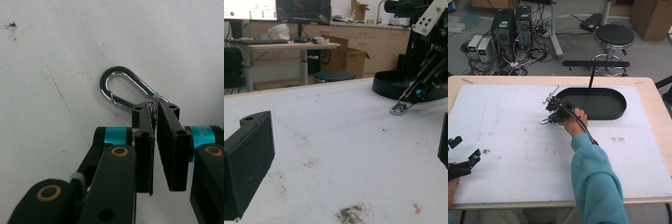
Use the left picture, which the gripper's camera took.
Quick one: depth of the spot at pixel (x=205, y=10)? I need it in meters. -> 0.138
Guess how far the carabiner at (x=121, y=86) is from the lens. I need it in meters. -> 0.126
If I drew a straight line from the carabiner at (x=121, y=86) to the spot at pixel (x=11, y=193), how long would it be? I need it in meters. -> 0.086
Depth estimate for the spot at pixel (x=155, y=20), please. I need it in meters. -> 0.136
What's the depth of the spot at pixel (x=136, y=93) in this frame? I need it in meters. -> 0.125
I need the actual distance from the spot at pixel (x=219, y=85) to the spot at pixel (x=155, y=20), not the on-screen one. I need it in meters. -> 0.062
